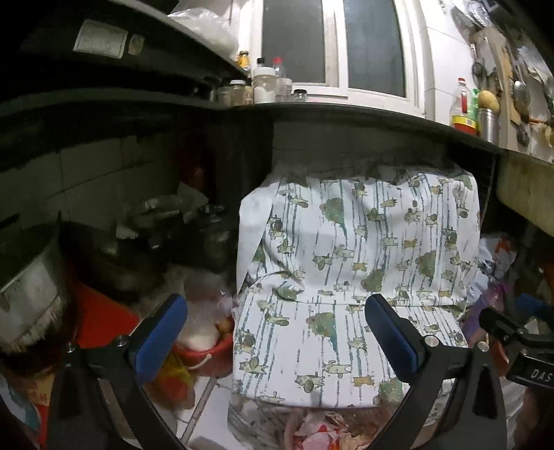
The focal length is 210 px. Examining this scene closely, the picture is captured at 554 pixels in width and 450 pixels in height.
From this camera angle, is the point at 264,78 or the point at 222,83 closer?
the point at 222,83

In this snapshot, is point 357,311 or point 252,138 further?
point 252,138

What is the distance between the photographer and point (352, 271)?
0.519 m

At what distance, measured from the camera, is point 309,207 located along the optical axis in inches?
21.10

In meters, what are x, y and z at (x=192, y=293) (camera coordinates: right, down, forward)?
(-0.226, 0.160, 0.525)

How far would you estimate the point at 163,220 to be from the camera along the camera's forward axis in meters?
0.559

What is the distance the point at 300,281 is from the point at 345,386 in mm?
293

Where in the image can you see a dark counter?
(346, 114)

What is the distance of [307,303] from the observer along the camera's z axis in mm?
500

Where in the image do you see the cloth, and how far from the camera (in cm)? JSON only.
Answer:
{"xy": [346, 277], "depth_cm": 52.9}

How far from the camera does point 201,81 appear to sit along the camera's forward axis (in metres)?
0.311

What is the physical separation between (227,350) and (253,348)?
157 millimetres

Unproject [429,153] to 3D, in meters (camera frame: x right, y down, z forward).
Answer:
(0.610, -0.318, 0.649)

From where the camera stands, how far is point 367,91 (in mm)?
714

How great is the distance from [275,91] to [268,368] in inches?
30.89

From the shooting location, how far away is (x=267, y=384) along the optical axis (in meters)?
0.304

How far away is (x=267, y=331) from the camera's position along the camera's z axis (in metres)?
0.418

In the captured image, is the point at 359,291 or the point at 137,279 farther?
the point at 359,291

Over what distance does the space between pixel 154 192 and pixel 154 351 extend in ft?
2.694
